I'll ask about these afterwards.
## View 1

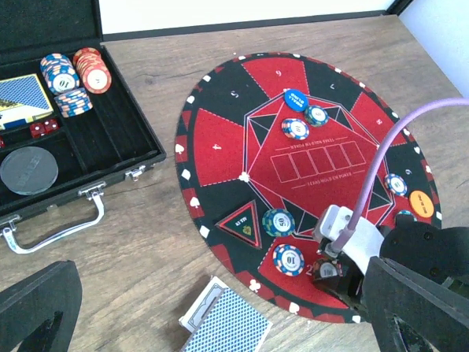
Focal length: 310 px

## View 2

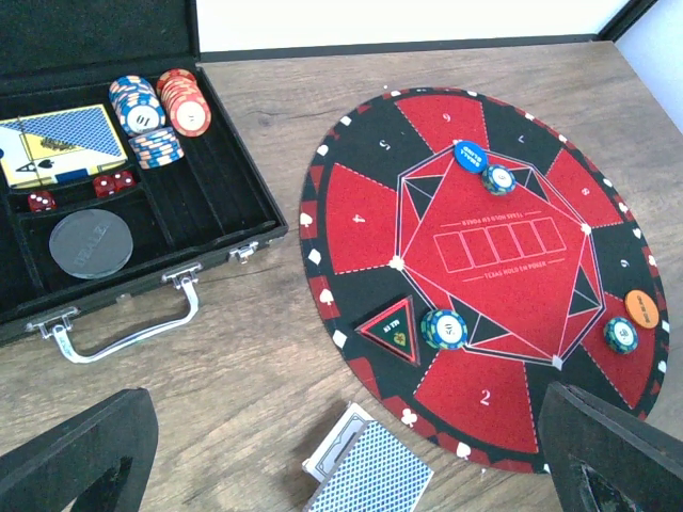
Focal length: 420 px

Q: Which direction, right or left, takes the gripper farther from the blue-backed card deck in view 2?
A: Right
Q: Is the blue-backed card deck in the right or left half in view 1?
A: Left
